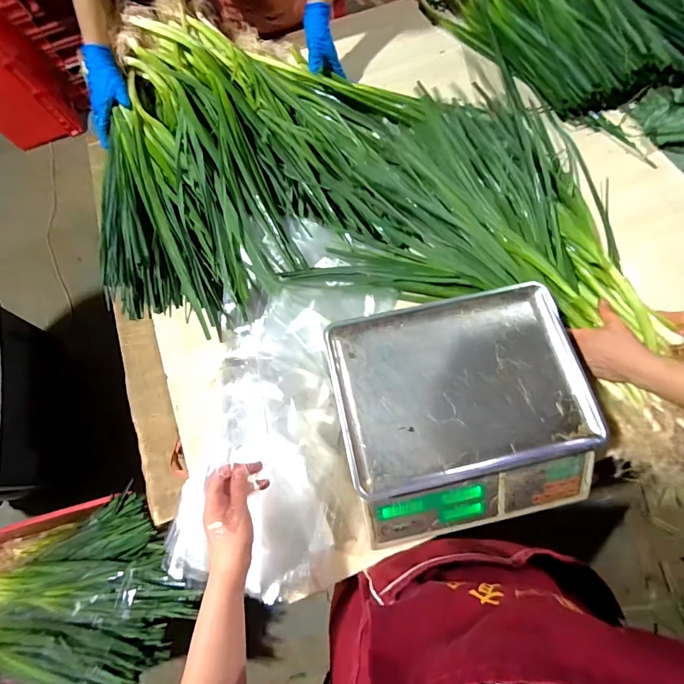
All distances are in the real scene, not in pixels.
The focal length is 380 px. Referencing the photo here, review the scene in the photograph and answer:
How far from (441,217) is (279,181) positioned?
1.000 ft

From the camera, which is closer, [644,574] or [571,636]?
[571,636]

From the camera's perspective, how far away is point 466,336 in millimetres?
552

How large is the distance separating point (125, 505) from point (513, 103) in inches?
52.20

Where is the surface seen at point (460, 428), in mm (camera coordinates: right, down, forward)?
(159, 115, 511)

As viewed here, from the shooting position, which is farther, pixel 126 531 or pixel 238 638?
pixel 126 531

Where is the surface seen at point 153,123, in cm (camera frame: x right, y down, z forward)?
(-36.8, -42.6, 74.6)

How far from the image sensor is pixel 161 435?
643 mm

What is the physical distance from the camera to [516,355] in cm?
54.7

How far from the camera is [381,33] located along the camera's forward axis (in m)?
1.006

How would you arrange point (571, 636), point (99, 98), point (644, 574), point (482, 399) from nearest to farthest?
point (571, 636) → point (482, 399) → point (99, 98) → point (644, 574)

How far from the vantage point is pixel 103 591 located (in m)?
0.868

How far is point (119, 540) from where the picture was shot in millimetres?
939

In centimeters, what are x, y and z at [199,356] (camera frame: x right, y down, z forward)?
(-25.2, 2.6, 67.6)

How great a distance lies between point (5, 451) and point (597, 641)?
133.7 centimetres

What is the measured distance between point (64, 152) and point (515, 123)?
207.8 cm

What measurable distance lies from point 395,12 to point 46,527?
5.762 ft

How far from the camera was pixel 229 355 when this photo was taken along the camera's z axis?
2.212 feet

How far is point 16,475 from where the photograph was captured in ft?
3.531

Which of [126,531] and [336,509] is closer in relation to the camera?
[336,509]

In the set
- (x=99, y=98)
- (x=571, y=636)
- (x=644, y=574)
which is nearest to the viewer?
(x=571, y=636)

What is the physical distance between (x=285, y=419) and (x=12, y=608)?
0.962 metres

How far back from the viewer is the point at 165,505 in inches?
24.09
